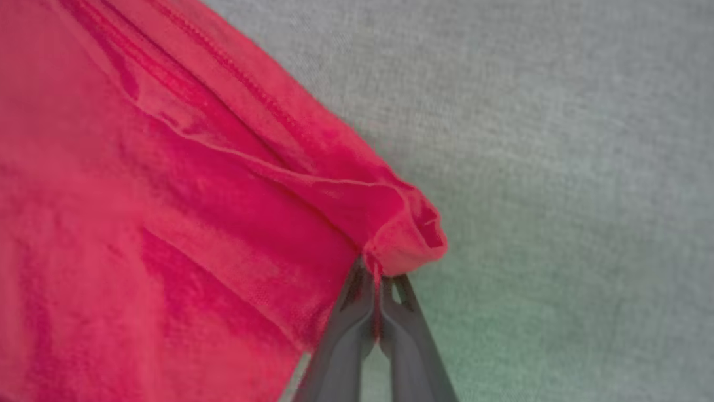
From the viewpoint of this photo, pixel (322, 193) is 11.5 cm away.
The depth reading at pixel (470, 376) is 10.6 cm.
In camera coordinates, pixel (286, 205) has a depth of 12.2 cm.
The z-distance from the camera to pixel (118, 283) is 13.2 cm.
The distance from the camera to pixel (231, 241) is 12.5 cm.
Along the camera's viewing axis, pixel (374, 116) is 12.1 cm out.
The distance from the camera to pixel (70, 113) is 14.1 cm.
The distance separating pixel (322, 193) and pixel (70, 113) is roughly 11.6 cm.
